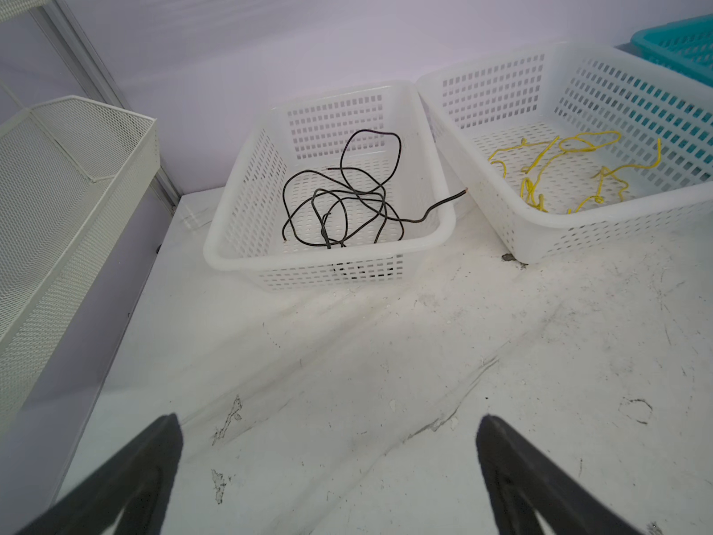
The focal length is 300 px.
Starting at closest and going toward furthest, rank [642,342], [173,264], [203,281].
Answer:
1. [642,342]
2. [203,281]
3. [173,264]

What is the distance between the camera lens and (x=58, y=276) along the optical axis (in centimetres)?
20.5

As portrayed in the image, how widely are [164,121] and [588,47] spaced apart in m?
0.689

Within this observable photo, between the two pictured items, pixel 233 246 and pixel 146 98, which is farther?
pixel 146 98

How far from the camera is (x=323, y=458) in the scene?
27.9cm

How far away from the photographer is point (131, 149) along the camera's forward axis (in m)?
0.353

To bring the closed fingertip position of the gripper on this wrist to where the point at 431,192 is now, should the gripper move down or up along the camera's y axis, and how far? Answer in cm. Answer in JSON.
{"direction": "up", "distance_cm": 12.5}

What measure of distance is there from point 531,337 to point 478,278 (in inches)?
3.15

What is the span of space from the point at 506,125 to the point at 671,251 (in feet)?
0.954

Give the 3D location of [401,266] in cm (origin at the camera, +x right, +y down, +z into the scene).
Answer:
(4.7, -0.1, 33.4)

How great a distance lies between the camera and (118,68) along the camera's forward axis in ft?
1.462

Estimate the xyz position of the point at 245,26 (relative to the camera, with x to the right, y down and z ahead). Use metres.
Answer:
(-0.166, -0.334, 0.431)

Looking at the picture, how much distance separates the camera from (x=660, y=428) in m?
0.269

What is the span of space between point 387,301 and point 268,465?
203 mm

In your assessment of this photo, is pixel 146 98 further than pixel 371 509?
Yes

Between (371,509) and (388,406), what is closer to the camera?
(371,509)

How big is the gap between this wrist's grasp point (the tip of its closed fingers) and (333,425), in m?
0.221

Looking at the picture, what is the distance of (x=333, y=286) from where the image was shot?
0.393m

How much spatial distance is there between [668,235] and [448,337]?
0.286 metres

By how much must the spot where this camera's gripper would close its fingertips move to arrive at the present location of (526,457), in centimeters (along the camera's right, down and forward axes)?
(5.1, -0.6, -1.5)

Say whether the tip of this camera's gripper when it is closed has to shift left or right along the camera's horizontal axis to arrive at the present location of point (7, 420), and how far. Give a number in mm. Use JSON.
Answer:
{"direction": "left", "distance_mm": 226}

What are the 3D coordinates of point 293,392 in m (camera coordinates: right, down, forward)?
(-0.068, 0.125, 0.318)

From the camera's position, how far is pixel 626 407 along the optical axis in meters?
0.281

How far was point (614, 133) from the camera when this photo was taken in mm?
443

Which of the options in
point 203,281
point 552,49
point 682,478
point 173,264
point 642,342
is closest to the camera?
point 682,478

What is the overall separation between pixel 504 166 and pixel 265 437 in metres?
0.469

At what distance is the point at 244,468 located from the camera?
28.0 cm
